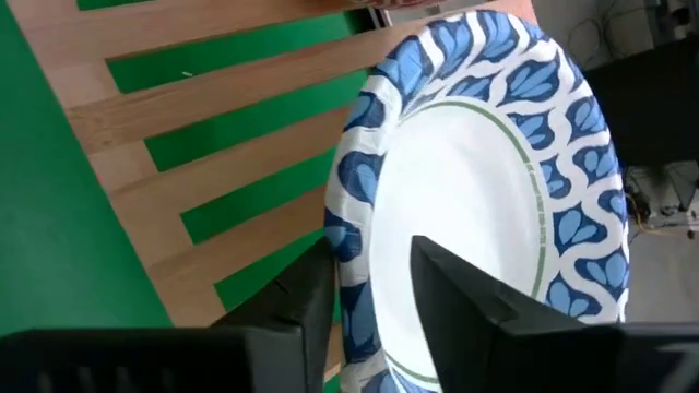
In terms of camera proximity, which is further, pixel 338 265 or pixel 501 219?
pixel 501 219

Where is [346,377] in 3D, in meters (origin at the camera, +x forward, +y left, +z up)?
(0.097, 0.001, -0.050)

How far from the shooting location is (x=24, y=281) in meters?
0.228

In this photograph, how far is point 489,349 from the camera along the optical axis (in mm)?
63

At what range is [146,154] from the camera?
11.9 cm

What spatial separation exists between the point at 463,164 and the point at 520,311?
0.125 m

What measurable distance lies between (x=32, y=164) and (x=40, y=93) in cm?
4.9

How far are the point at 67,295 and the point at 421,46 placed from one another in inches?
10.73

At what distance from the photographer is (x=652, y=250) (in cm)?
239.9

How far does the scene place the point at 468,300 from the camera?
70 millimetres

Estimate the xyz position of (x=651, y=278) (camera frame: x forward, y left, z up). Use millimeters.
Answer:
(2366, -2038, -566)

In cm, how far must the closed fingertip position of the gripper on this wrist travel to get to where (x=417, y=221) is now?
6.1

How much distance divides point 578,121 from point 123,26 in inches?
7.78

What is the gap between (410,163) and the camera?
16.1 centimetres

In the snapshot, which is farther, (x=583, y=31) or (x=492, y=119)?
(x=583, y=31)

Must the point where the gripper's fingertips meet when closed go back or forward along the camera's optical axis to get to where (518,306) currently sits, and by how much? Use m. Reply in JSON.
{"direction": "back", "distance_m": 0.043}

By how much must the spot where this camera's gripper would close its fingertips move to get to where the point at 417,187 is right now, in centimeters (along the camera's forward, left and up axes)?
(5.6, -2.1, 2.2)

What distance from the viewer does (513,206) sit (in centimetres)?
19.6

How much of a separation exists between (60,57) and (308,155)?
0.282 feet

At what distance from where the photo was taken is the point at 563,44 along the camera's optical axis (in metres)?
2.029

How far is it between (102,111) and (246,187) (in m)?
0.054

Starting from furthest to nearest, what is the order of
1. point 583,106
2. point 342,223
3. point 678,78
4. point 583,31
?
point 583,31, point 678,78, point 583,106, point 342,223

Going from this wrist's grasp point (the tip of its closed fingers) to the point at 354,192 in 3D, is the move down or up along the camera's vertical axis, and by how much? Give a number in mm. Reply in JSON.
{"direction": "up", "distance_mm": 19}

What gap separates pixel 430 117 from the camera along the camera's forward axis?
16.1 cm

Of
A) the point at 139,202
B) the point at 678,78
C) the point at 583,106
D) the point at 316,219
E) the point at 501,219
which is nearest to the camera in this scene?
the point at 139,202

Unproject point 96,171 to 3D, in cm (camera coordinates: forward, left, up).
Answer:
(11.2, 8.0, 0.7)
